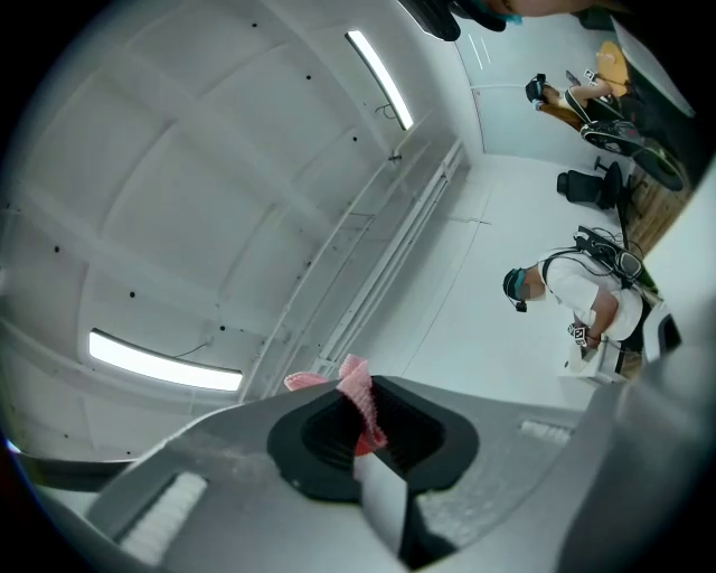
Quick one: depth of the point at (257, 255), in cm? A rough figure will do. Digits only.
183
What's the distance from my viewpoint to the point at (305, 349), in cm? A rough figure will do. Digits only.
250
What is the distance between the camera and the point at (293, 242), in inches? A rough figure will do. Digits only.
82
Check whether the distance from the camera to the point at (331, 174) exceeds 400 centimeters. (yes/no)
No
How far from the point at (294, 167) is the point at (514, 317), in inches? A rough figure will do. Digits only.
116
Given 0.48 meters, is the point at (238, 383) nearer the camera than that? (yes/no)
No
